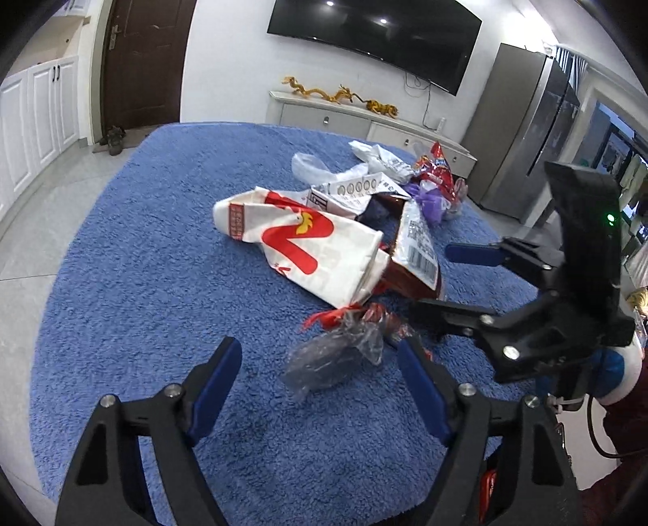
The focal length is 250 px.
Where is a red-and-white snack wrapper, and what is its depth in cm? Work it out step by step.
Position in the image: (329, 254)
Endpoints: (279, 272), (316, 210)
Size in pixels = √((316 - 279)² + (272 - 210)²) = 72 px
Actual size ≈ 5.3 cm
Distance = focal length · actual size / size in pixels = 250 · 5.3 / 72 = 18.4 cm
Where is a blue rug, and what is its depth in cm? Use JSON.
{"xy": [152, 287], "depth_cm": 15.1}
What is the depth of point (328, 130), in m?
1.362
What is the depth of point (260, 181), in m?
0.277
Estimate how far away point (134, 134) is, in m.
1.436
